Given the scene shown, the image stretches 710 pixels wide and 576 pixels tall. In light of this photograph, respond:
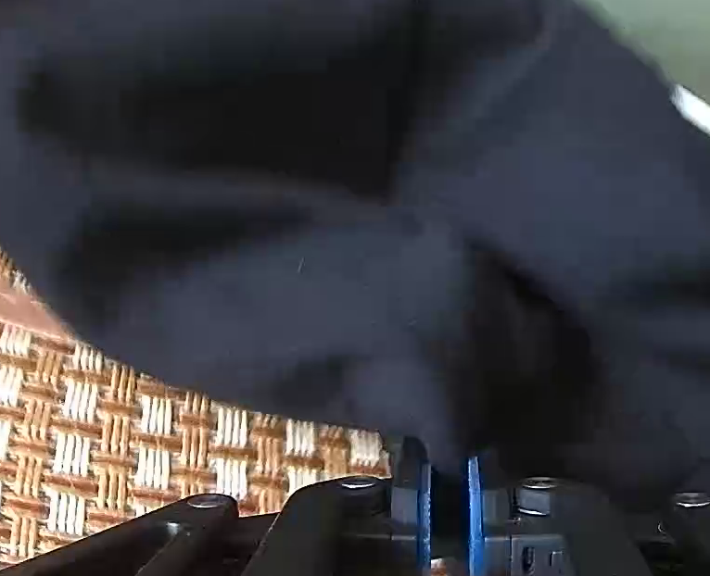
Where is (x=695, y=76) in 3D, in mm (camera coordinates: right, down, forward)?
(293, -186, 533)

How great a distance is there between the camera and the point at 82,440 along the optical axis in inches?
6.40

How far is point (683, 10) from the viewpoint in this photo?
48.9 centimetres

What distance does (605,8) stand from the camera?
0.487 m

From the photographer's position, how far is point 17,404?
15.8 cm

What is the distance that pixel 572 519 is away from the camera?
0.292ft

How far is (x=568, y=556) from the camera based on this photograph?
79 millimetres

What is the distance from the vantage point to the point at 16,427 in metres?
0.155

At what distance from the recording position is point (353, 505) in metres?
0.100

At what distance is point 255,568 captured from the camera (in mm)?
76

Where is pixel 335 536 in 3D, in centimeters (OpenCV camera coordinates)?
(-0.3, 3.3, 8.9)
